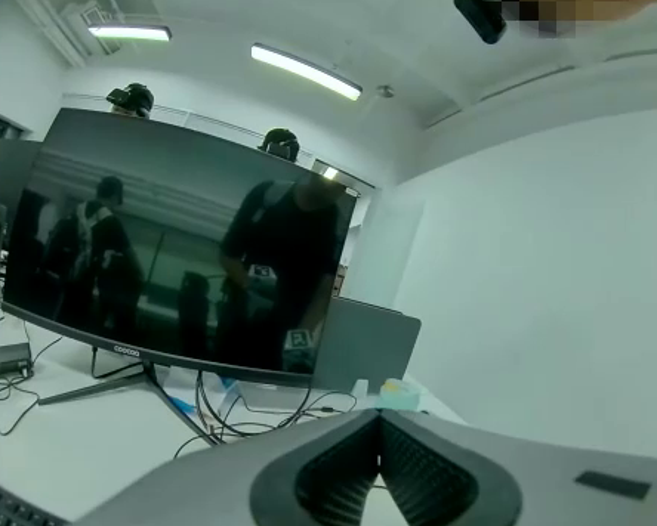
**Estimate how far pixel (508, 166) lies from pixel (531, 299) in the physical scene.
A. 7745 mm
B. 2039 mm
C. 1046 mm
D. 3974 mm**
C

**Assess if pixel (567, 321) is at a larger distance from the camera than pixel (531, 299).
A. Yes
B. No**
B

**Pixel (576, 355) and pixel (200, 269): which is further from the camera?
A. pixel (576, 355)
B. pixel (200, 269)**
A

**When you look at this photo, can you tell me which of the two, pixel (201, 387) or pixel (508, 166), is positioned farther away from the camera that took it?
A. pixel (508, 166)
B. pixel (201, 387)**
A

**distance from pixel (200, 269) to pixel (567, 321)?
A. 1422 mm
B. 2421 mm**
A

**Need depth of pixel (326, 201) from the camera.
A. 228 mm
B. 392 mm**
B

